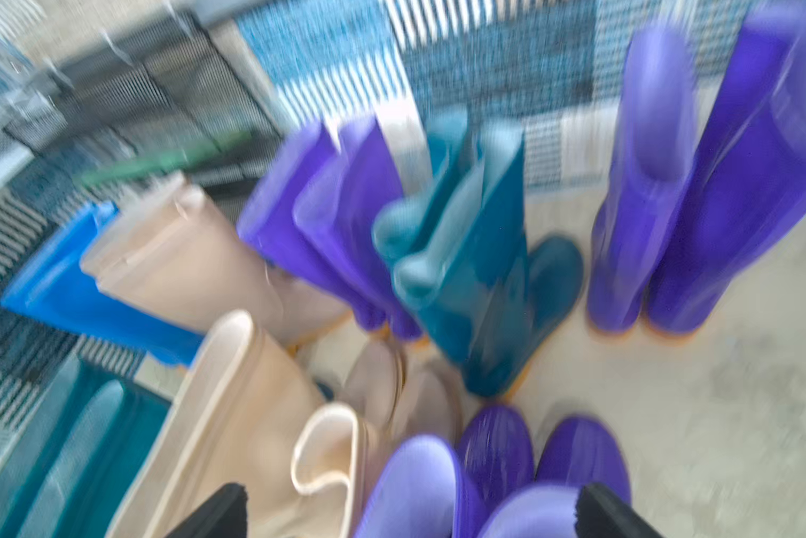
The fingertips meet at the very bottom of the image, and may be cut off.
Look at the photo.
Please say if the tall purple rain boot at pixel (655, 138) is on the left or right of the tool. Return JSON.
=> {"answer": "right"}
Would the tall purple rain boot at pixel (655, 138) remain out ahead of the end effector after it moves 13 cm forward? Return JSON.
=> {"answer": true}
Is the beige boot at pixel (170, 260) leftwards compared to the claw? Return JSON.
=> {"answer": true}
